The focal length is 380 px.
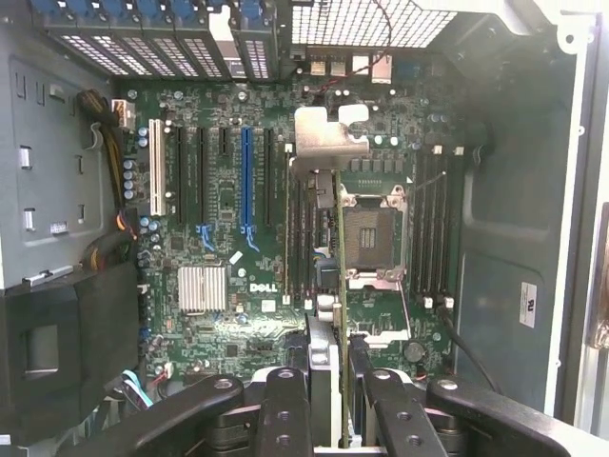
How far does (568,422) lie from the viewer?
22.8cm

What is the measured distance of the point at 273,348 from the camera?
0.37 m

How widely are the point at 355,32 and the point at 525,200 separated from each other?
175 millimetres

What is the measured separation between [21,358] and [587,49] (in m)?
0.37

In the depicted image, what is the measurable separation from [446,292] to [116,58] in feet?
1.16

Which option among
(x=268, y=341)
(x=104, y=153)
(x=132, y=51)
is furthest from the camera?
(x=268, y=341)

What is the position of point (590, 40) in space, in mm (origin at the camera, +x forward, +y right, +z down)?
(206, 159, -107)

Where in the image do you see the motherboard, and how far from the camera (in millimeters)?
[219, 228], 355 millimeters

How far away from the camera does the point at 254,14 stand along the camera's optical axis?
226 mm

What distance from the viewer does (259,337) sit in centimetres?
36.6

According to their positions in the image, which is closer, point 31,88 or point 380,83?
point 31,88

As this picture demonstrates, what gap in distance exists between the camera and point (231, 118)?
0.34 meters

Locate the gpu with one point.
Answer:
(327,143)

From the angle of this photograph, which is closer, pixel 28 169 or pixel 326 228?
pixel 28 169

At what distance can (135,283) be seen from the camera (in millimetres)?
336

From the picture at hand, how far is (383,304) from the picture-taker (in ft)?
1.21

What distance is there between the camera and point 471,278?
34.5 cm

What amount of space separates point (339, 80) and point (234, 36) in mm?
119

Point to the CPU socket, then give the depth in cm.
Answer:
(371, 234), 35.9 cm

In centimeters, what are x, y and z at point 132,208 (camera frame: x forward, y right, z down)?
(34.5, -15.8, -2.2)
